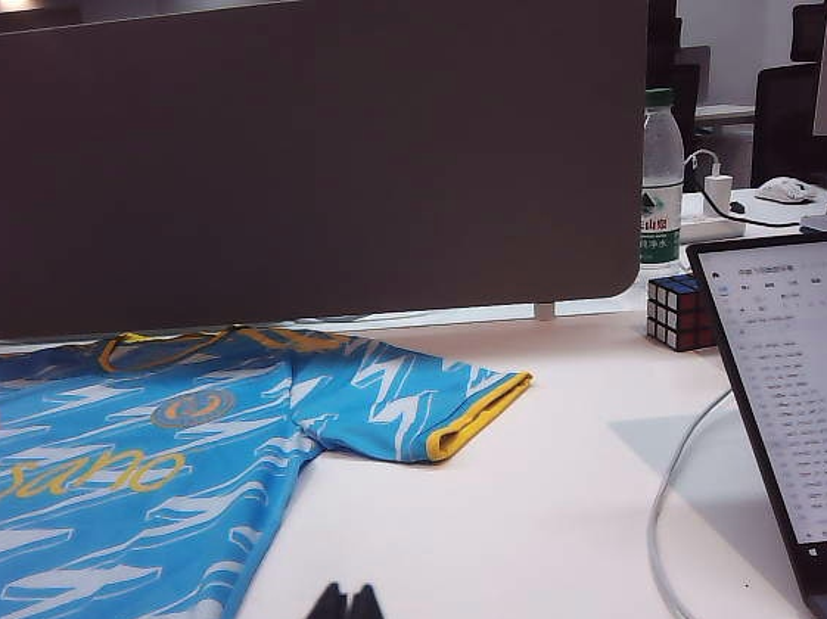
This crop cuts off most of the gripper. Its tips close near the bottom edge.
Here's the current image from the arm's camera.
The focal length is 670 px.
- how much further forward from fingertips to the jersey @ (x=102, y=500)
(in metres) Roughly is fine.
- Estimated 0.29 metres.
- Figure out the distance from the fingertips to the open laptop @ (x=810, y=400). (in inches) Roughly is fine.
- roughly 14 inches
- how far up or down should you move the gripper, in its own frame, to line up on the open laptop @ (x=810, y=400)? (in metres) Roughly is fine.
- Move the gripper 0.13 metres down.
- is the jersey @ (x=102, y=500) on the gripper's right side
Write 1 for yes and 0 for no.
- 0
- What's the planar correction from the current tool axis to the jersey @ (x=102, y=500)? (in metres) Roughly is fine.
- The gripper should go 0.22 metres left and 0.26 metres down.
